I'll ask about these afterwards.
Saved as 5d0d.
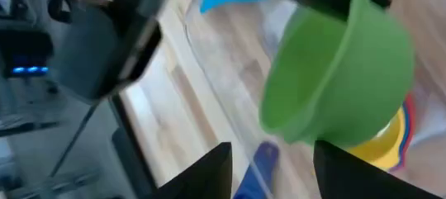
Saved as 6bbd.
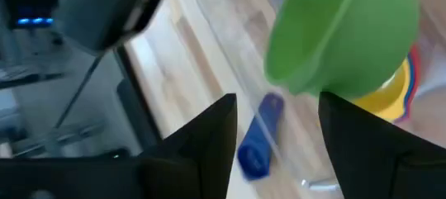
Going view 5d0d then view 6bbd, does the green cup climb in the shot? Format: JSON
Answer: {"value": "yes"}
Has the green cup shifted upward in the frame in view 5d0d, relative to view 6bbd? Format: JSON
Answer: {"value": "no"}
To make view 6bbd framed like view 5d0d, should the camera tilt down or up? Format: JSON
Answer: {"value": "up"}
